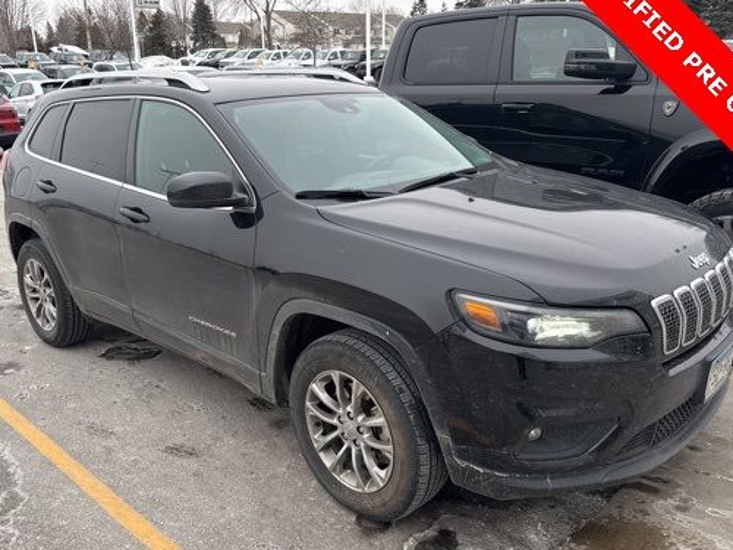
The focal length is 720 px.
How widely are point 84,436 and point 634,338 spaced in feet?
8.89

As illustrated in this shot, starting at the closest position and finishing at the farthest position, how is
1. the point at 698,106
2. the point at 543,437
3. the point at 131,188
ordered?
the point at 543,437 → the point at 131,188 → the point at 698,106

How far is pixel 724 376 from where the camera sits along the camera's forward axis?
9.61 feet

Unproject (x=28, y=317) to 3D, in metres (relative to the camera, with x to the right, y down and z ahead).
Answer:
(-2.39, 0.30, 5.04)

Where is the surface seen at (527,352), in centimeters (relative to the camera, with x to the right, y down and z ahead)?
(52, 25, 233)

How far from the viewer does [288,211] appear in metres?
2.98

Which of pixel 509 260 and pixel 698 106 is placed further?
pixel 698 106

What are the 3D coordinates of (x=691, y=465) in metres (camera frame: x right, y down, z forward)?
(1.45, 0.85, 3.23)

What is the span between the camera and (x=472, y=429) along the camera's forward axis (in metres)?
2.43

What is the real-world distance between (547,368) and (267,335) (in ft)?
4.06

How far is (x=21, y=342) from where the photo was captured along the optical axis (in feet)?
16.3

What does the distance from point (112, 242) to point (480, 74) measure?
123 inches

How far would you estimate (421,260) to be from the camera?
2.53 metres

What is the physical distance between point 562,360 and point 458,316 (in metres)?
0.36

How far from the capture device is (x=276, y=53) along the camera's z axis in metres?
44.0

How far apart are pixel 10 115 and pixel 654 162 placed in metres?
14.0

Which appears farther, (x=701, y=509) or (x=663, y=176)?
(x=663, y=176)

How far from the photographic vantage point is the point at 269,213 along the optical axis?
3.03 m

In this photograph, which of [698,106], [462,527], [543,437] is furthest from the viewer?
[698,106]

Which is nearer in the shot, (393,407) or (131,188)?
(393,407)

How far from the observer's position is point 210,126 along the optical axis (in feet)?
11.0

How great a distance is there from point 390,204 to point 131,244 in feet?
5.00

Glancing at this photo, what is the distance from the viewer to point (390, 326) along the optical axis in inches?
100
